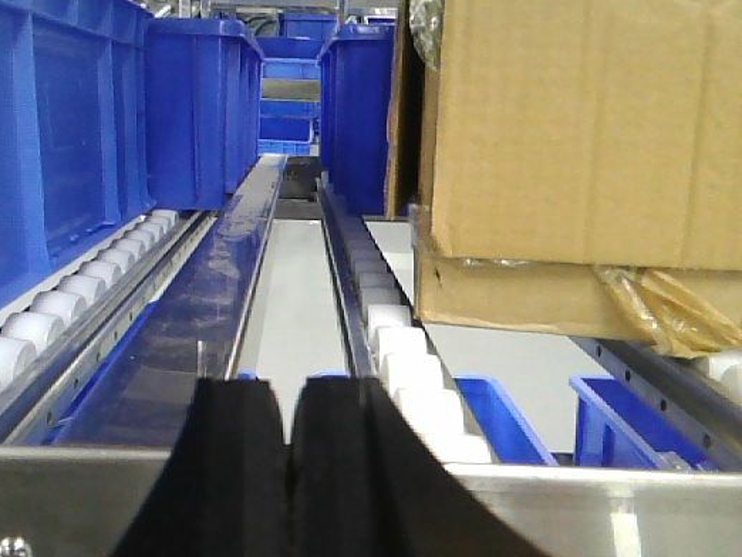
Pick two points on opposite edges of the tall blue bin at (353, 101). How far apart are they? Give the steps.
Actual span ≈ 16.8 cm
Edges: (348, 209), (358, 24)
Apparent span = sqrt((358 - 348)^2 + (209 - 24)^2) = 185 px
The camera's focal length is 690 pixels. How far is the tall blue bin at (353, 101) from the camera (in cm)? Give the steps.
Depth = focal length * actual span / apparent span = 690 * 16.8 / 185 = 62.7 cm
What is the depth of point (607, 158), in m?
0.30
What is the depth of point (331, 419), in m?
0.10
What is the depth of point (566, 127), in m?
0.30
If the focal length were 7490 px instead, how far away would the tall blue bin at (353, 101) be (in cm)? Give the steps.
Depth = focal length * actual span / apparent span = 7490 * 16.8 / 185 = 680.2 cm
